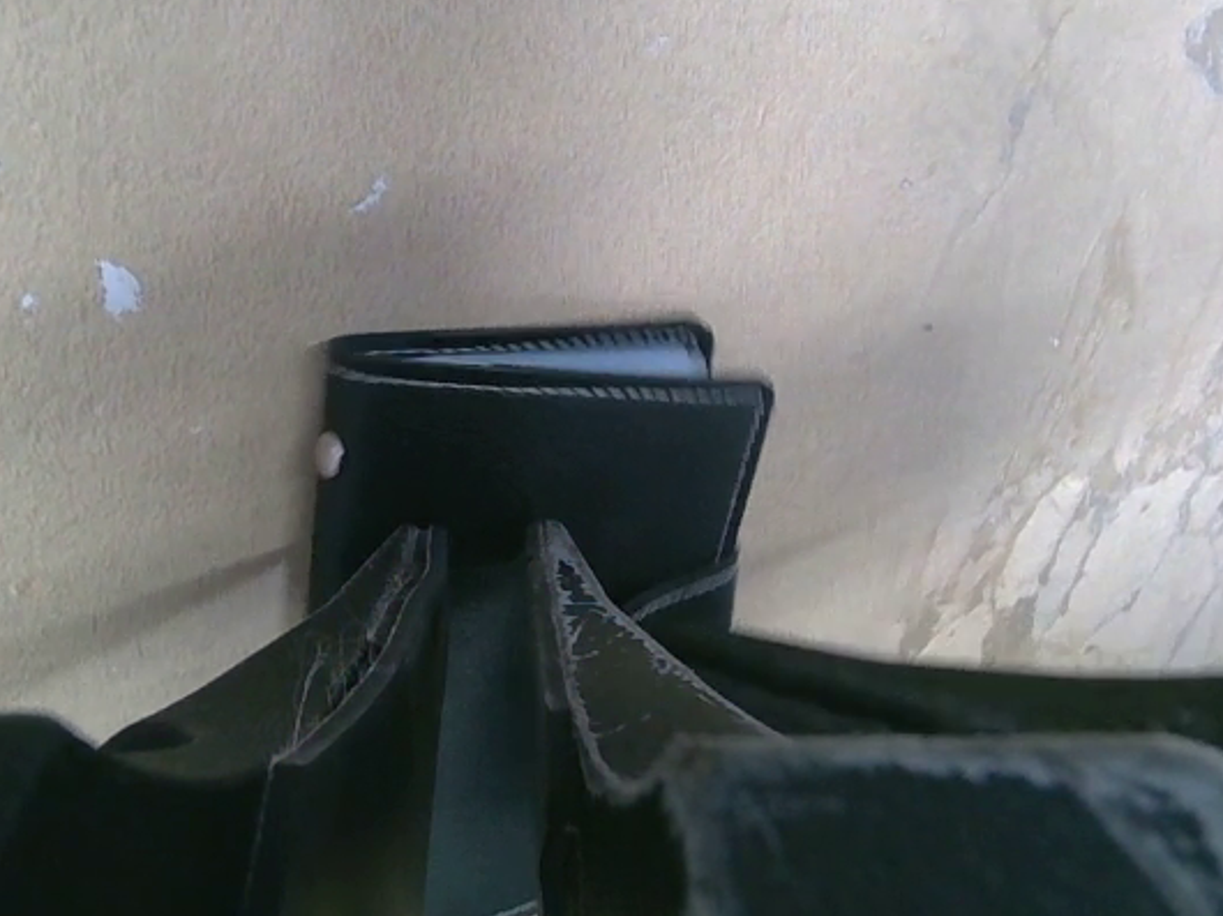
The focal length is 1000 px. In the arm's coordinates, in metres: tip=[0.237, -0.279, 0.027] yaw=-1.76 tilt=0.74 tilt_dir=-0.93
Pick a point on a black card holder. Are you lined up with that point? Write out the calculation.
Black card holder: pixel (573, 425)
Spot straight below the gripper: (461, 527)
Gap right in the picture ≈ 0.019 m
Gap up in the picture ≈ 0.014 m
Picture right, in the arm's axes = (cos(yaw), sin(yaw)) = (cos(-1.76), sin(-1.76)) = (-0.188, -0.982)
Picture up, in the arm's axes = (-sin(yaw), cos(yaw)) = (0.982, -0.188)
Move = gap right * picture right + gap up * picture up = 0.019 * (-0.188, -0.982) + 0.014 * (0.982, -0.188) = (0.010, -0.021) m
Target = tip + move = (0.237, -0.279) + (0.010, -0.021) = (0.247, -0.300) m
Distance to move = sqrt(0.010^2 + (-0.021)^2) = 0.023 m
Lined up (within 0.02 m)? 0.023 >= 0.02, so no
